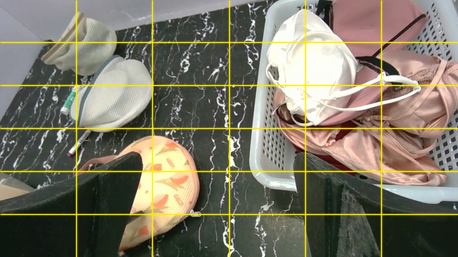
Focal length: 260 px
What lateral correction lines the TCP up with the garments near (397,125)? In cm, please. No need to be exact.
24 centimeters to the right, more or less.
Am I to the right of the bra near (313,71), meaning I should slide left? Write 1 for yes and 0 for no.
0
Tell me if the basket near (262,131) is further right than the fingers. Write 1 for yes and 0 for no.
1
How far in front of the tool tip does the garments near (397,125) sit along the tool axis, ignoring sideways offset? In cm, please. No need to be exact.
Around 14 centimeters to go.
